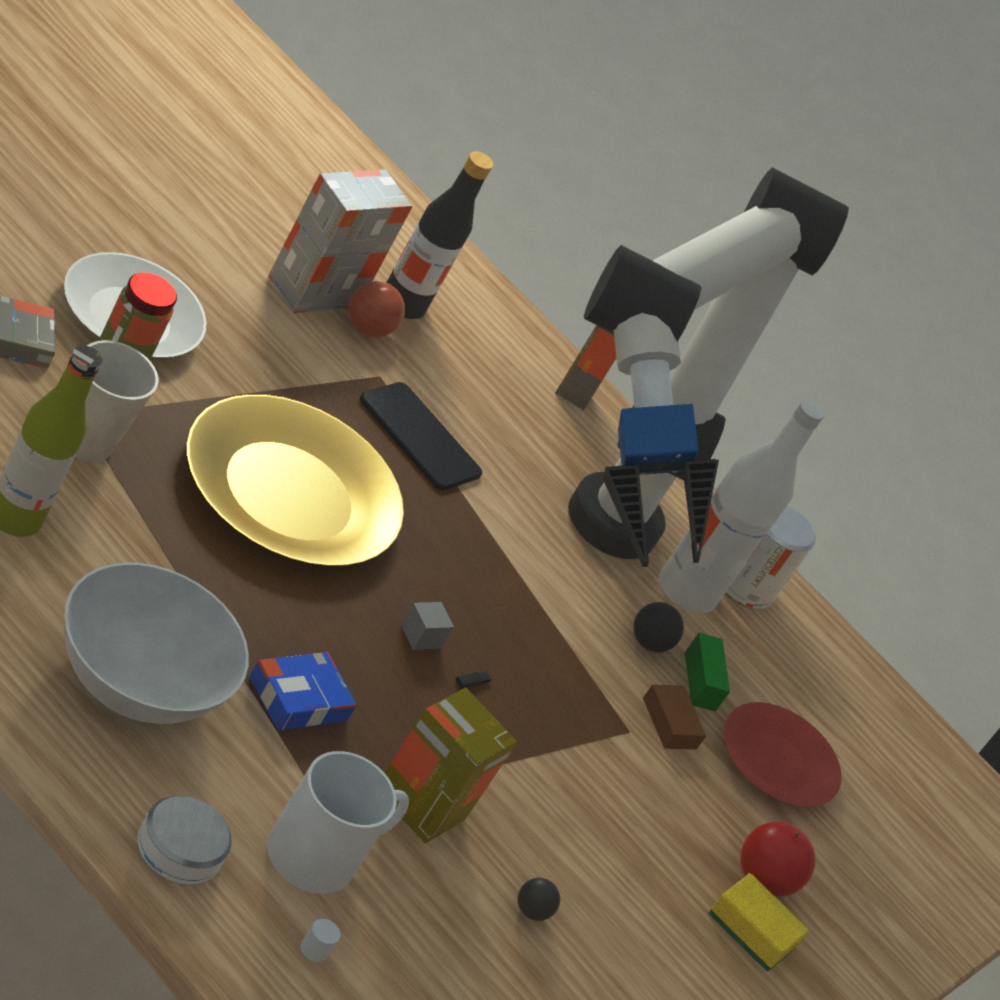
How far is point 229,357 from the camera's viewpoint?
3.257 metres

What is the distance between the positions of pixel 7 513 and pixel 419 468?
0.549m

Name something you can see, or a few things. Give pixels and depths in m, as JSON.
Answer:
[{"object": "box", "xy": [302, 690], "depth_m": 2.891}, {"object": "plate", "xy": [295, 479], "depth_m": 3.150}]

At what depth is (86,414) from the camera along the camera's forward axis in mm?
2983

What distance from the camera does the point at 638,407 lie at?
290.9cm

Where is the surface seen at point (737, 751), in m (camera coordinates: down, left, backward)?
(0.276, -0.261, -3.139)

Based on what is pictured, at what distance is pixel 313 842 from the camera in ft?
8.876

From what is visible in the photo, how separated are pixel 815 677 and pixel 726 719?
191 mm

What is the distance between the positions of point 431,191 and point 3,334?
2.130 m

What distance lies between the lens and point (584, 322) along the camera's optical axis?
505.3 cm

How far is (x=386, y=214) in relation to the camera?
3.310 metres

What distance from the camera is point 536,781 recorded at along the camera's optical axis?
2.987m

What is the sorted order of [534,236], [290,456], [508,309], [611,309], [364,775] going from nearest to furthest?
1. [364,775]
2. [611,309]
3. [290,456]
4. [508,309]
5. [534,236]

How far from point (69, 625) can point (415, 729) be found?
13.94 inches

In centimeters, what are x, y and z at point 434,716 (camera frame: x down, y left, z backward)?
(21.2, 6.4, -279.6)

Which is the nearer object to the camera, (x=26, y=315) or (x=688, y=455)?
(x=688, y=455)

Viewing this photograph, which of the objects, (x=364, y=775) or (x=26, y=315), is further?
(x=26, y=315)

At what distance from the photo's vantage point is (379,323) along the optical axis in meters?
3.355
